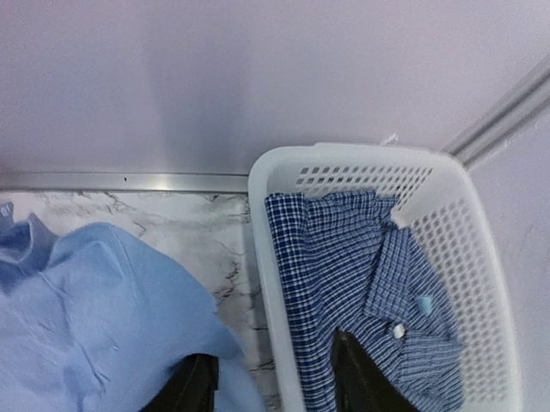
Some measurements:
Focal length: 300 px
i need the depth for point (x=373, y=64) 20 centimeters
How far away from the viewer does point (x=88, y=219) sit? 27 centimeters
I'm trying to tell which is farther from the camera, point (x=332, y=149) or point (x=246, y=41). Point (x=332, y=149)
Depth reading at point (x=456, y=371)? 26 centimeters
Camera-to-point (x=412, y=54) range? 19 centimeters
